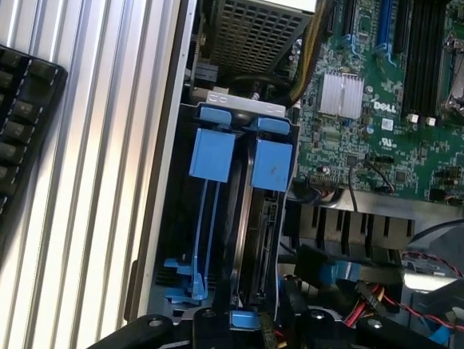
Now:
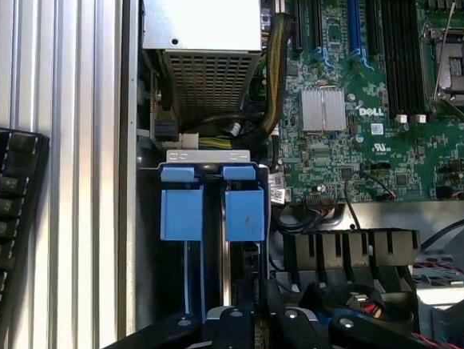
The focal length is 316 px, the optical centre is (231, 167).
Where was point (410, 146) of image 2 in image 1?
[414, 146]
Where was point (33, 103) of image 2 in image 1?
[56, 35]
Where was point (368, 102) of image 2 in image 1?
[384, 97]
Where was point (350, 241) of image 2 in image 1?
[351, 219]
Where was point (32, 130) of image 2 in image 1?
[51, 61]
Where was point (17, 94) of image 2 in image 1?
[40, 23]
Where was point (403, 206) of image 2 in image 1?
[397, 202]
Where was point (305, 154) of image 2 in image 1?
[316, 135]
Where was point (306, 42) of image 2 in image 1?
[336, 27]
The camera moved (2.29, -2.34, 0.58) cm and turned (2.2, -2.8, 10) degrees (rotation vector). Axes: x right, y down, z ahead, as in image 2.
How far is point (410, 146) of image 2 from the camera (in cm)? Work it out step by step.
Match in image 1: (414, 146)
Lens distortion: small
With the camera's turn undone = (414, 146) rotated by (-2.2, 2.8, -10) degrees = (429, 124)
Shift in y = 124 - 146 = -22 px
Pixels from centre = 124 - 167 = -43 px
Depth = (focal length * move down - pixels from centre * move ahead) / shift = (316 * (-2.34) - (-43) * 0.58) / (-22) = (-739.44 - (-24.94)) / (-22) = -714.5 / (-22) = 32.5 cm
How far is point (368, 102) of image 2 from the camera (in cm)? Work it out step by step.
Match in image 1: (384, 97)
Lens distortion: small
With the camera's turn undone = (384, 97) rotated by (-2.2, 2.8, -10) degrees = (388, 81)
Shift in y = 81 - 102 = -21 px
Pixels from centre = 81 - 167 = -86 px
Depth = (focal length * move down - pixels from centre * move ahead) / shift = (316 * (-2.34) - (-86) * 0.58) / (-21) = (-739.44 - (-49.88)) / (-21) = -689.56 / (-21) = 32.8 cm
